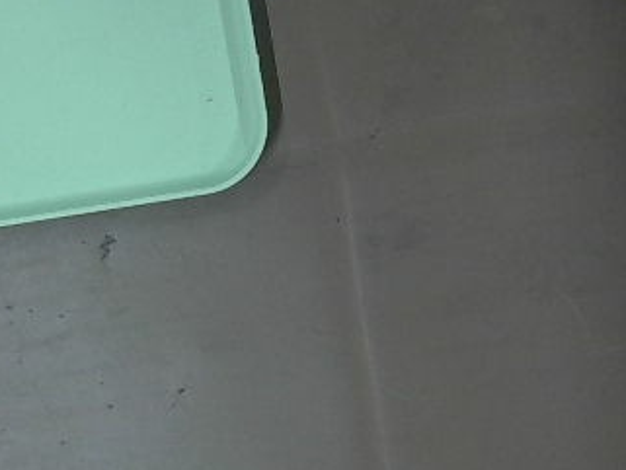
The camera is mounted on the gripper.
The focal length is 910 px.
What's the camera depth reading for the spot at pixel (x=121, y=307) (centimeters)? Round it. Roughly 45 centimetres
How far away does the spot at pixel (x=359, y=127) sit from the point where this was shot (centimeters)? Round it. Roughly 44 centimetres
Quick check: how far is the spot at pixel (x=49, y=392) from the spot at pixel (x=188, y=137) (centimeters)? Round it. Roughly 15 centimetres
